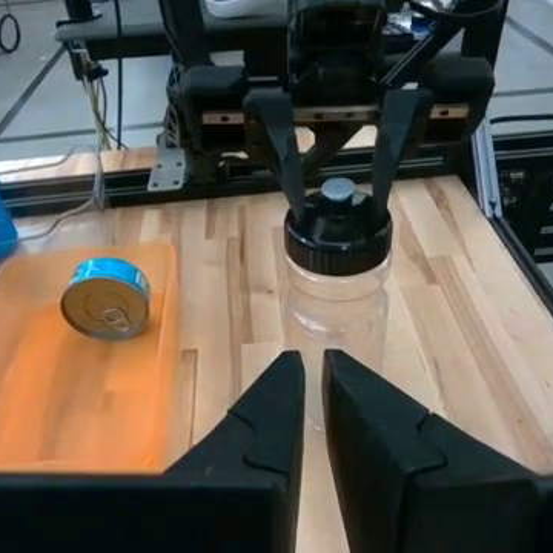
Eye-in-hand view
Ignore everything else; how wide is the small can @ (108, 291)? 0.083 m
